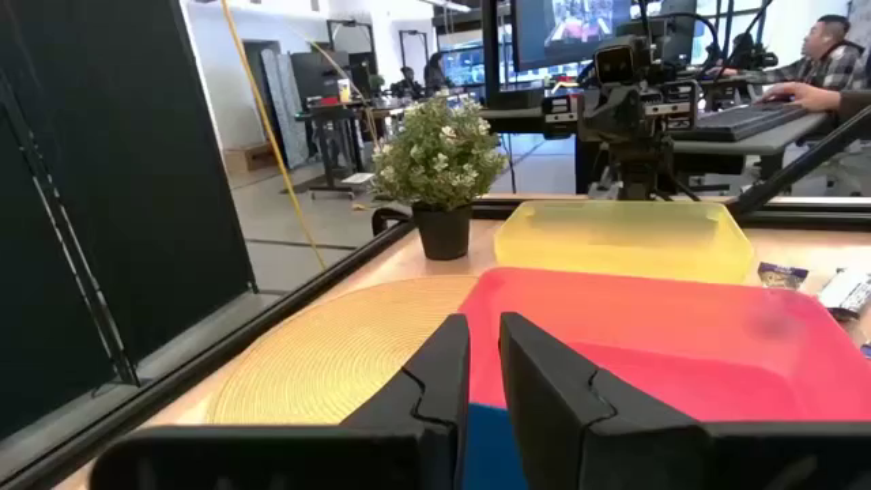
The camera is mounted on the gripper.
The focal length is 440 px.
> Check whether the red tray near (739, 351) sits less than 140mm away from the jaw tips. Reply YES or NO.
NO.
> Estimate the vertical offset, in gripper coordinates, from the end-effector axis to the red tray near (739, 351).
Down: 143mm.
